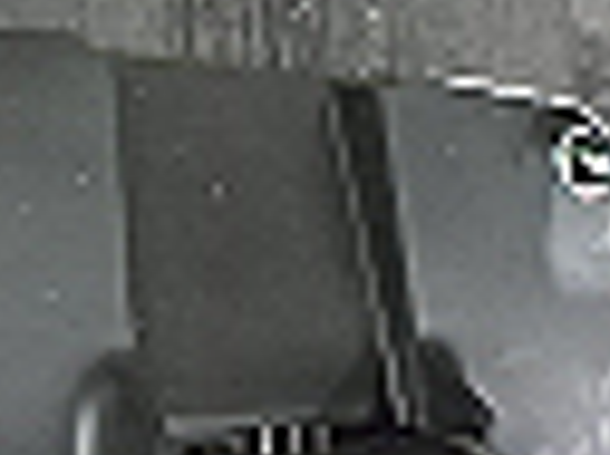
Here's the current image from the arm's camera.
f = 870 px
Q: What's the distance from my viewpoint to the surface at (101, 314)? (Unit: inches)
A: Around 17.6 inches.
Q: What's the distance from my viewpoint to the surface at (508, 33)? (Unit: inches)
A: Around 39.8 inches.
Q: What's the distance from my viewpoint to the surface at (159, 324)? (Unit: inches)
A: Around 18.9 inches.
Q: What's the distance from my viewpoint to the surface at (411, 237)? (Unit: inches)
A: Around 22.3 inches.
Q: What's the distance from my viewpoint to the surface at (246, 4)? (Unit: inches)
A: Around 33.1 inches.
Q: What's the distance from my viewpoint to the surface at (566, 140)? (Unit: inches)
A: Around 26.2 inches.
